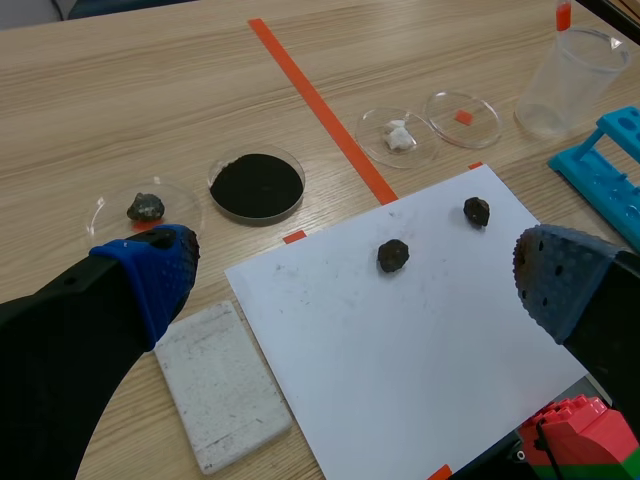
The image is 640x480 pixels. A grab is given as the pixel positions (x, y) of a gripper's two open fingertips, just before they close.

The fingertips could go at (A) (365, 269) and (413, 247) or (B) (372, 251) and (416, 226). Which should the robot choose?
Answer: A

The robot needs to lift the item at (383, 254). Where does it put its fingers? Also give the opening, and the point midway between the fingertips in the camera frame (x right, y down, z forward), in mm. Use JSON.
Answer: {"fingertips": [[366, 245], [415, 271]], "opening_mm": 47, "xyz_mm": [58, 10, 339]}

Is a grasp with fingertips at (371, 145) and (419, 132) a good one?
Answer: Yes

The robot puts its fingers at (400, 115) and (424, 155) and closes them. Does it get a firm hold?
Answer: No

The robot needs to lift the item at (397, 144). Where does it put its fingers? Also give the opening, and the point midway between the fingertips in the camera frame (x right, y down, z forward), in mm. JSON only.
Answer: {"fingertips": [[375, 143], [416, 133]], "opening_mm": 52, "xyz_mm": [78, -116, 420]}

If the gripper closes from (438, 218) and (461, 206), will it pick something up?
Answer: No

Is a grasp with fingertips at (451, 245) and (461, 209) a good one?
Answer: No

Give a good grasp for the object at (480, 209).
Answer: [[454, 230], [493, 200]]

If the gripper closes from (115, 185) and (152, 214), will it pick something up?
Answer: No

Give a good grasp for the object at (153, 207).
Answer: [[144, 247], [151, 183]]

